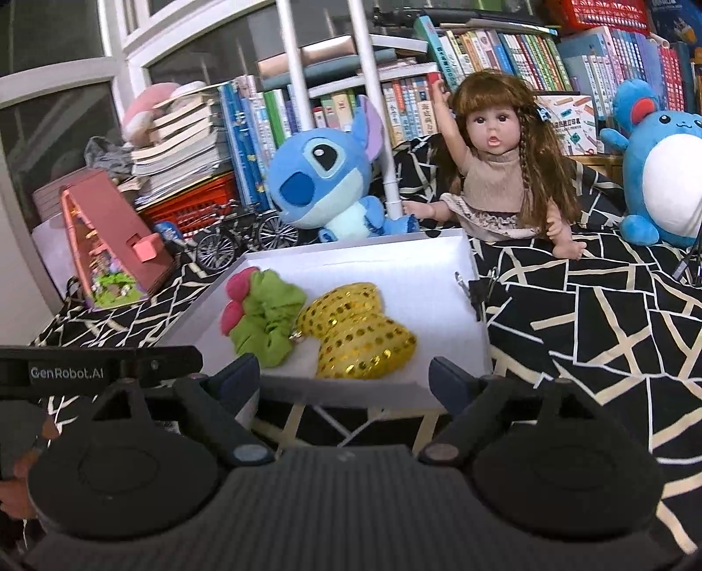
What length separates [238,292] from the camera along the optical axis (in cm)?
29.5

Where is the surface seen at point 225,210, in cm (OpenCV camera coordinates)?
(-20.5, -11.9, 51.7)

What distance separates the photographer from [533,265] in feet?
1.08

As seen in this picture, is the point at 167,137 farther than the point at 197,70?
No

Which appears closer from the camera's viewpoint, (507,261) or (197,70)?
(507,261)

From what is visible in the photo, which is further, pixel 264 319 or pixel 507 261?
pixel 507 261

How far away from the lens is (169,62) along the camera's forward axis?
646mm

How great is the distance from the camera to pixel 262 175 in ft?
1.68

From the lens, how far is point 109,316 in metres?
0.47

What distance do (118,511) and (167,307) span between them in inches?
18.15

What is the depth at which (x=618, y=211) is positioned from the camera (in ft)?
1.13

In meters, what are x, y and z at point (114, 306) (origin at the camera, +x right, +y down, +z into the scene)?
(-0.434, 0.048, 0.498)

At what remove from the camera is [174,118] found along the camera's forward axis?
0.49 m

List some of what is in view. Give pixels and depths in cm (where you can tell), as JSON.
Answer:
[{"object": "long-haired doll", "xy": [505, 163], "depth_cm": 35.0}, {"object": "round blue plush", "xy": [663, 171]}, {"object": "pink bow", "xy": [240, 284], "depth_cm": 29.4}, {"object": "gold sequined bow", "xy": [356, 334], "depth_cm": 24.2}, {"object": "shallow white tray", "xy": [438, 293], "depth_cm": 31.6}]

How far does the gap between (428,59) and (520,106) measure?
0.648ft

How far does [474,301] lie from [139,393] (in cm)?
23.6

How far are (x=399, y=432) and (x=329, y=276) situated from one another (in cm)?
22.8

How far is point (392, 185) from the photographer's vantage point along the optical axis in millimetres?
470
